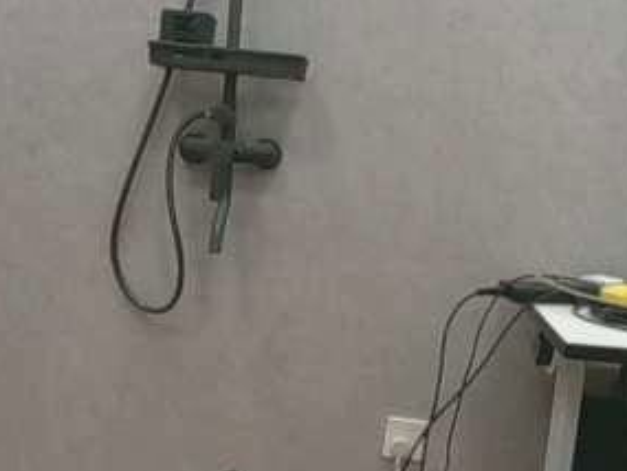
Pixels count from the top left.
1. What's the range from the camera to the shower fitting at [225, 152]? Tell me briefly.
1.64 metres, roughly.
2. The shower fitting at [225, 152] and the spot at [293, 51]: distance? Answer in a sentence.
They're about 0.24 metres apart.
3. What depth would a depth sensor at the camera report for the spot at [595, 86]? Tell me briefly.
1.67 metres or so.
